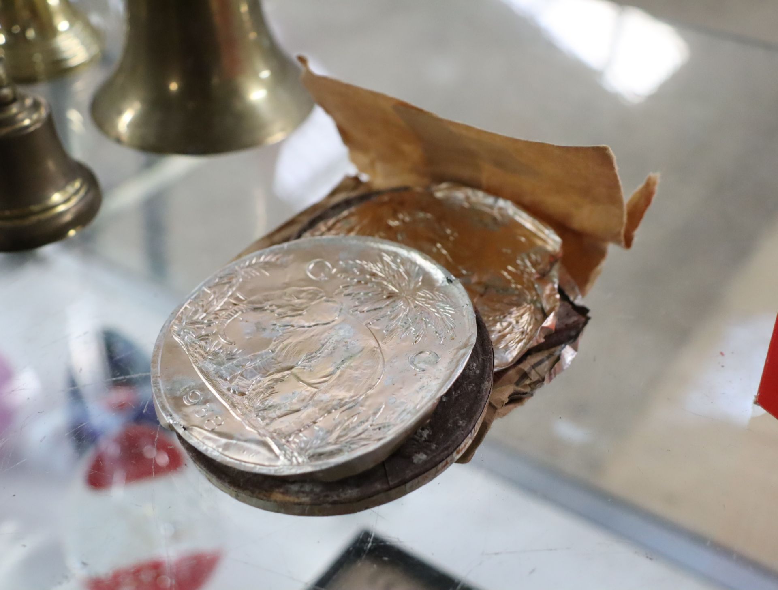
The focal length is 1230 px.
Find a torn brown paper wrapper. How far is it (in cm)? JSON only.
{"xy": [497, 174], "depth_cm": 28.3}
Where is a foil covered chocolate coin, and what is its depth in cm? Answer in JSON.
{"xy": [313, 356], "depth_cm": 23.6}
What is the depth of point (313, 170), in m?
0.33
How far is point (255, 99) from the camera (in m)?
0.33
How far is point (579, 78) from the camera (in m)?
0.37
